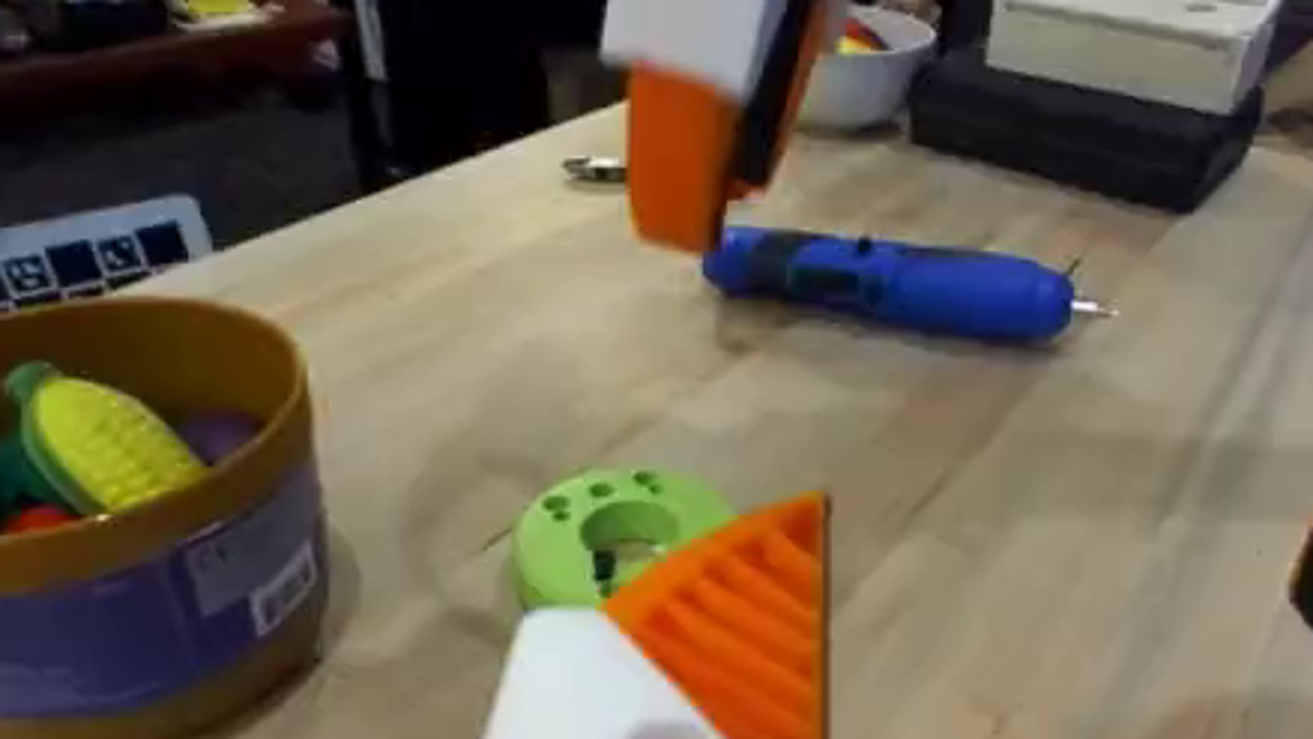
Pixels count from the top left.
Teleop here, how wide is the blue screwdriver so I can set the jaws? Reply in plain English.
The blue screwdriver has a width of 4.3 centimeters.
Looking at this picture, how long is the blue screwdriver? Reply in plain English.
A ruler laid along the blue screwdriver would read about 23.7 centimeters.
